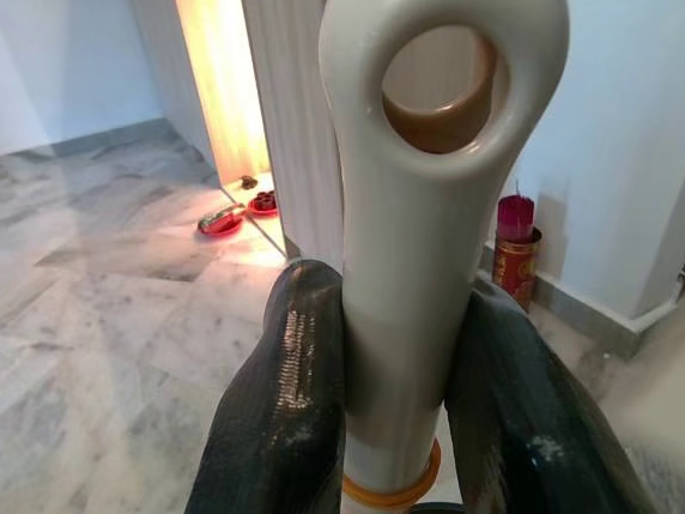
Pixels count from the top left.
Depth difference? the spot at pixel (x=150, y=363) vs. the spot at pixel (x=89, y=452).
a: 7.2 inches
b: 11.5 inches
a: 7.2 inches
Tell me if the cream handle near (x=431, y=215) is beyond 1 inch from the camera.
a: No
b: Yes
b: Yes
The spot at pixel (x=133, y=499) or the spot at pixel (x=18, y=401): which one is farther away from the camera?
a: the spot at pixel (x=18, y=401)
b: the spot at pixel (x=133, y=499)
a: the spot at pixel (x=18, y=401)
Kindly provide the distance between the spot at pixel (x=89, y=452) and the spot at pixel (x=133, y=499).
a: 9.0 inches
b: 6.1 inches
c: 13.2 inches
b: 6.1 inches
